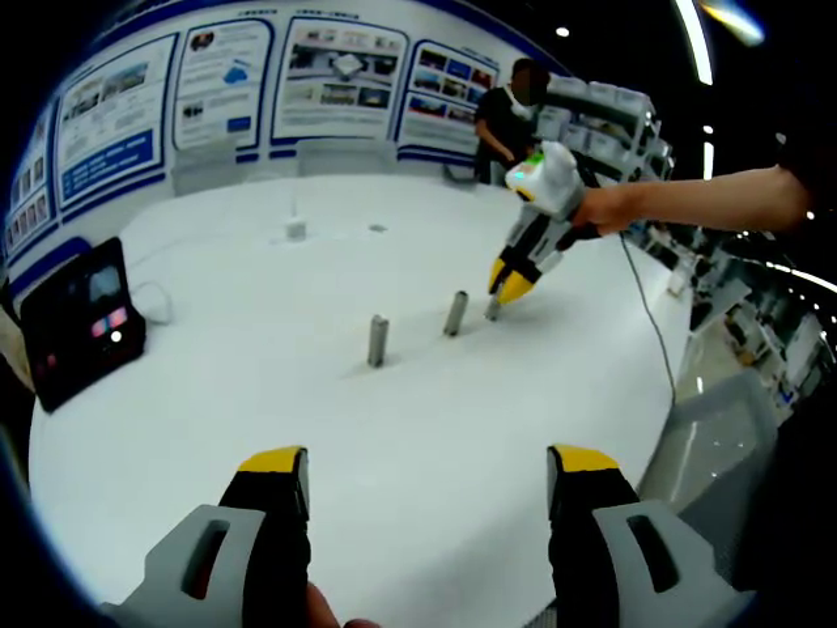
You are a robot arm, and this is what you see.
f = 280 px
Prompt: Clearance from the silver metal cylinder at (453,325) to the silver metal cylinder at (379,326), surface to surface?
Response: 9 cm

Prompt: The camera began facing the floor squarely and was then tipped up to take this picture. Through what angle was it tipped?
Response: 53°

